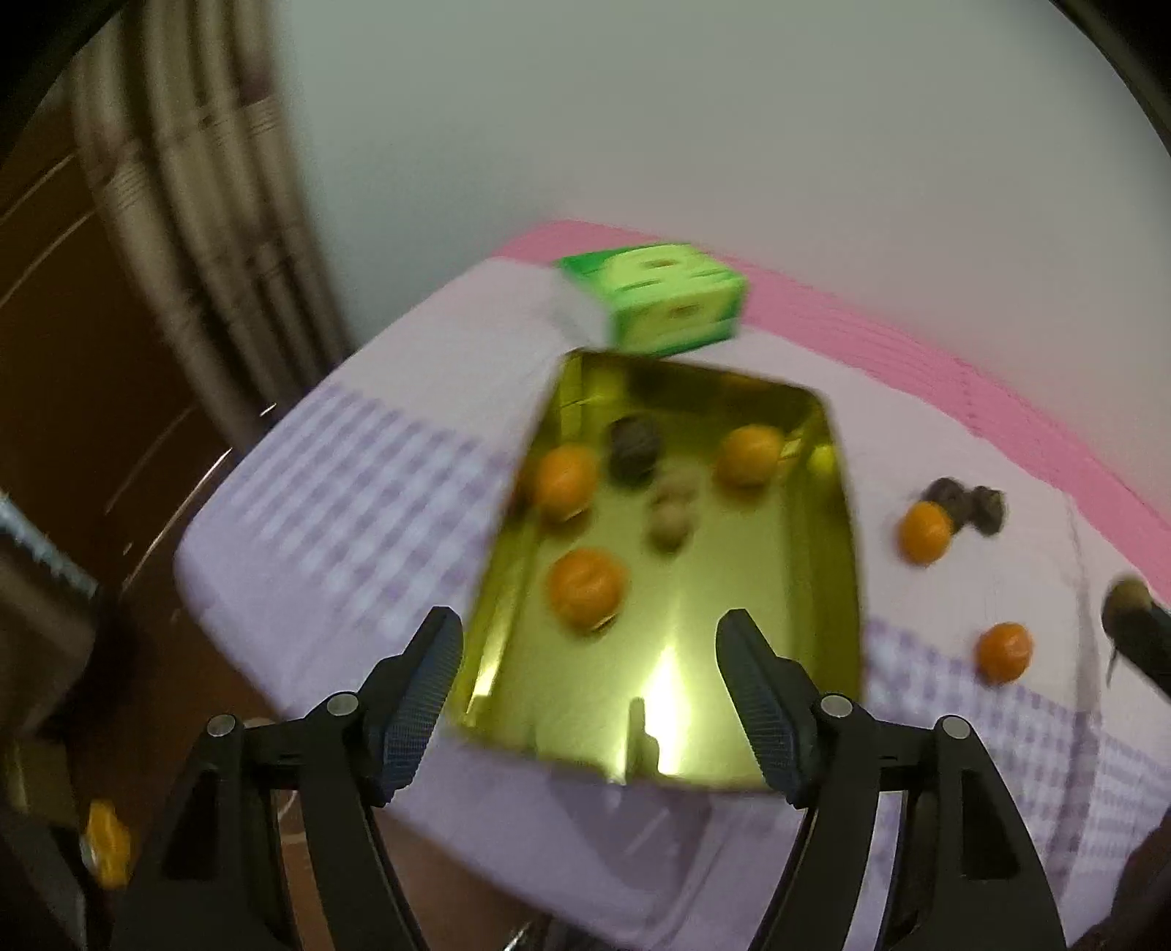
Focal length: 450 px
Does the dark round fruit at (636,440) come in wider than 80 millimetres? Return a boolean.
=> false
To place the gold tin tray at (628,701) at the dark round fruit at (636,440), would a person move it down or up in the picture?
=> up
